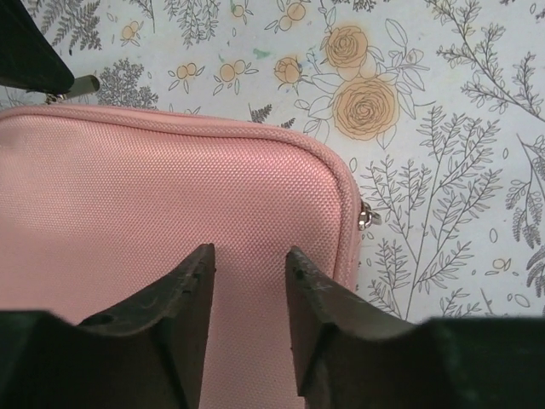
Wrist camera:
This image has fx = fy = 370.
> Which object, the surface at (6, 213) or the surface at (277, 342), has more distance to the camera? Return JSON.
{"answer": "surface at (6, 213)"}
> In this picture, how far from the camera is the surface at (100, 137), in millimeters? Return JSON.
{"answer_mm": 177}
> What depth would a depth sensor at the camera report for the surface at (61, 281), in millimeters? Return JSON.
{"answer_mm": 187}
> If you measured straight from the surface at (75, 134) to the surface at (157, 156) with a ruler, what would you get, in millimeters? Return JSON.
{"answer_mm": 51}
> Estimate the camera's range to the surface at (75, 134). Give it in millimeters. Return JSON.
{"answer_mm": 181}
> Quick one: depth of the surface at (530, 220), in millimeters? Return JSON.
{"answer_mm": 211}
> What is the distance between the camera and the surface at (157, 156), in millimeters? Return JSON.
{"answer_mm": 167}
